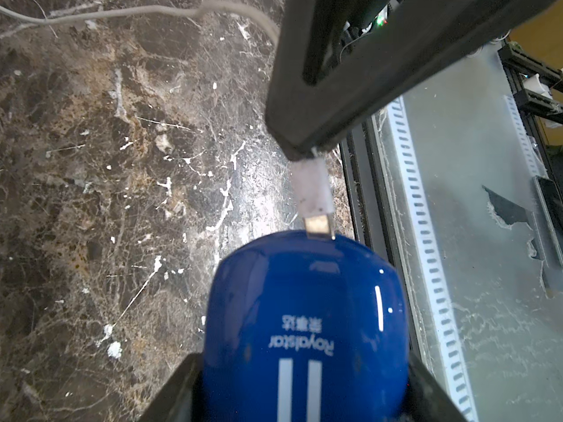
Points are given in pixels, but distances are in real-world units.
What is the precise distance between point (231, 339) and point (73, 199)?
0.648ft

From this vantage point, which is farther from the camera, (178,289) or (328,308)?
(178,289)

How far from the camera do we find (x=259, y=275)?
7.5 cm

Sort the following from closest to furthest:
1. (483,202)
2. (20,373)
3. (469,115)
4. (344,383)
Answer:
(344,383), (20,373), (483,202), (469,115)

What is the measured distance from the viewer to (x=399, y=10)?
0.061 meters

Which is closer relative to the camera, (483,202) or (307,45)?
(307,45)

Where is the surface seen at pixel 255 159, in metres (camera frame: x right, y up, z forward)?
(-0.023, 0.047, 0.290)

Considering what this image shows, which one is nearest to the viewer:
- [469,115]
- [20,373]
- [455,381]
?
[20,373]

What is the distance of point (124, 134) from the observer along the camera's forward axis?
0.796ft

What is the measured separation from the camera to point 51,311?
19.9 centimetres

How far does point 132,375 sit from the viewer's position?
0.684 feet

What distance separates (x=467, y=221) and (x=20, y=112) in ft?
1.629

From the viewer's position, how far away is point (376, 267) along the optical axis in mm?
77

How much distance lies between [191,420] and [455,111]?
0.545 m

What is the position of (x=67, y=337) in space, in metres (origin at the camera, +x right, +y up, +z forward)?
(-0.132, -0.073, 0.199)

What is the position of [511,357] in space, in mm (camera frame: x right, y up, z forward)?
(304, -180, 384)

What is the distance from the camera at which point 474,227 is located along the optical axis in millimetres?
419

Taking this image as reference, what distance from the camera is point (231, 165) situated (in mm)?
277

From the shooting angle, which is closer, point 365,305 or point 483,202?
point 365,305

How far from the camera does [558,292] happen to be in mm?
482

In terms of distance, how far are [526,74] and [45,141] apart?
91.6 centimetres

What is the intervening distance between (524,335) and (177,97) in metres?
0.526

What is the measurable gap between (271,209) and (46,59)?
20.4 centimetres
